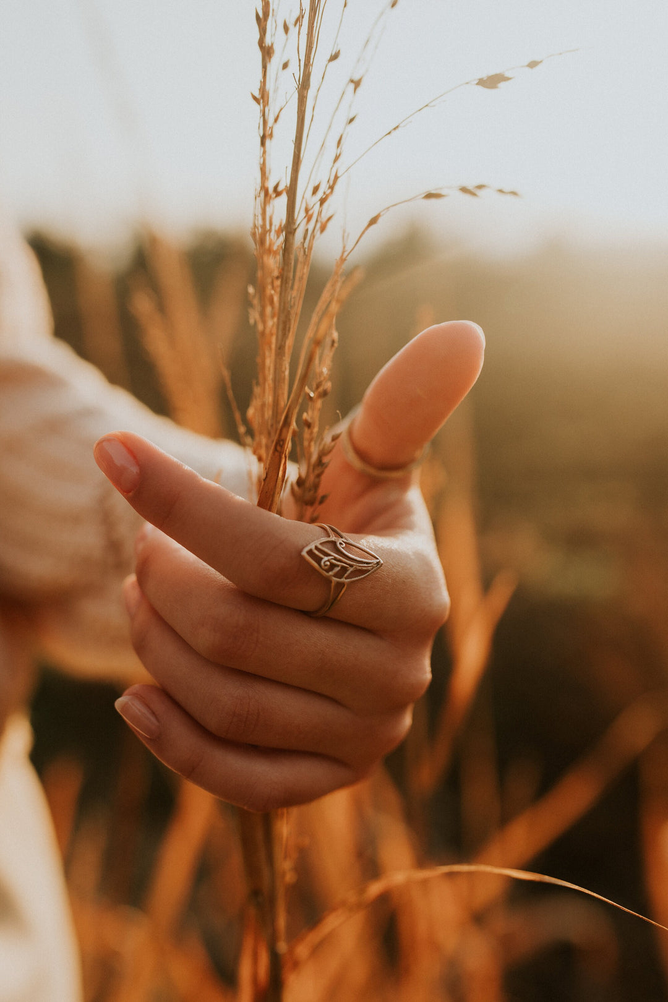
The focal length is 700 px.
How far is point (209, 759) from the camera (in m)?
0.169
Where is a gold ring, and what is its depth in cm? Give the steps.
Location: (339, 563)
Edge pixels: (334, 606), (338, 529)
Size in the image = sqrt((338 - 334)^2 + (606 - 529)^2) = 77 px
Actual size: about 1.7 cm
Depth = focal length * actual size / size in the image = 700 * 1.7 / 77 = 15.5 cm
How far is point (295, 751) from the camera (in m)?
0.179
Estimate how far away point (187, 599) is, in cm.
16.9
